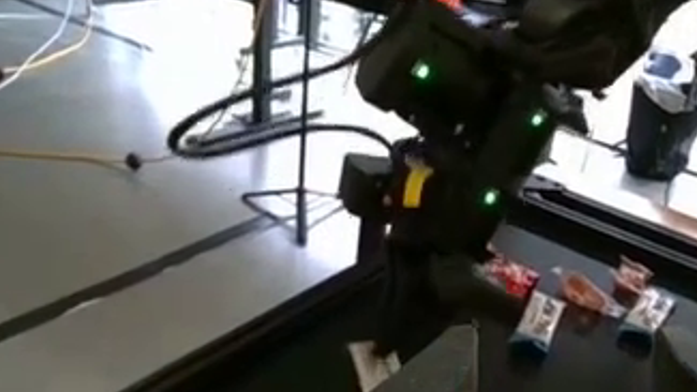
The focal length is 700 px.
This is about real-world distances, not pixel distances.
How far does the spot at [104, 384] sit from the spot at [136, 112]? 179 centimetres.
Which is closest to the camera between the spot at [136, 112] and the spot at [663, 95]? The spot at [663, 95].
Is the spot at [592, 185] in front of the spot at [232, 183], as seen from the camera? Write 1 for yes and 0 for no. 1
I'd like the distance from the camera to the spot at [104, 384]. 172 centimetres.
